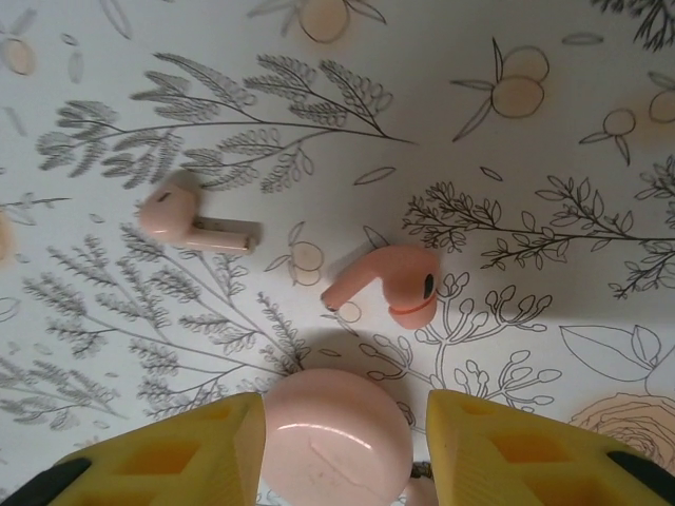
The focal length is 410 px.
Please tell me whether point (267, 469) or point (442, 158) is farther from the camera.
point (267, 469)
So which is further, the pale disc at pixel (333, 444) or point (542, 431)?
the pale disc at pixel (333, 444)
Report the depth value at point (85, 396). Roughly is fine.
158 mm
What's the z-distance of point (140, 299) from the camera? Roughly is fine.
135 mm
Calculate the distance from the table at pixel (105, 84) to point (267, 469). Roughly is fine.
119 mm
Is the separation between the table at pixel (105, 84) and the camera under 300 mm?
yes
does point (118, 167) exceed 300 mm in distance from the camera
no
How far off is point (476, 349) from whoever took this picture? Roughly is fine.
115 mm
